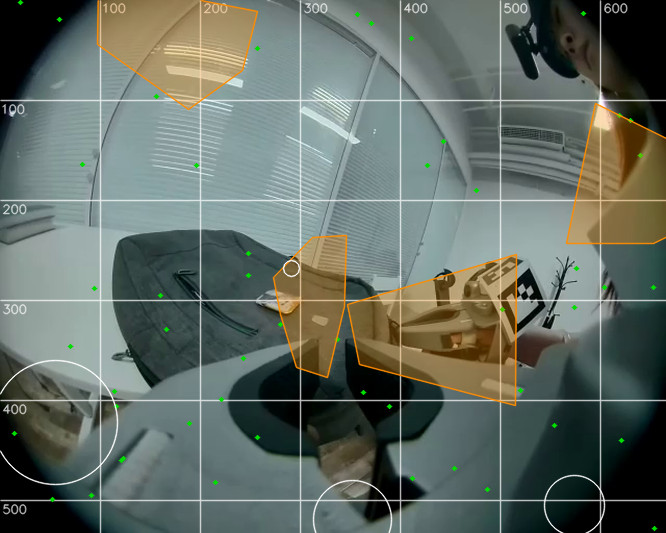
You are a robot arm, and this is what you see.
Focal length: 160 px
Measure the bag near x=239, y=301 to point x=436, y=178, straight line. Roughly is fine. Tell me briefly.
Around 181cm.
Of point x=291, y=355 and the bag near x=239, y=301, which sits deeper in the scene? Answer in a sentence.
The bag near x=239, y=301 is deeper.
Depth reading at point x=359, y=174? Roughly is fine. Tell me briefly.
Depth: 82cm.
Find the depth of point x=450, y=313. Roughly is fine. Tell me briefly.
Maybe 19cm.
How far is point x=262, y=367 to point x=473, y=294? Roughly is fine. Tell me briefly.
Close to 24cm.
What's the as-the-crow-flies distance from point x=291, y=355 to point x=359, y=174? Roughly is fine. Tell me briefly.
approx 96cm
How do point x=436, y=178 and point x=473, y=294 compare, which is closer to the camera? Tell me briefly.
point x=473, y=294
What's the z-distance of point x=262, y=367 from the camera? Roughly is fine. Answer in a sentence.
It's roughly 6cm from the lens.
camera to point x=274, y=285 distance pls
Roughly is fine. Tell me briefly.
28cm or so.
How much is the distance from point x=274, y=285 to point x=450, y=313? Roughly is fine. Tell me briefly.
29cm or so.
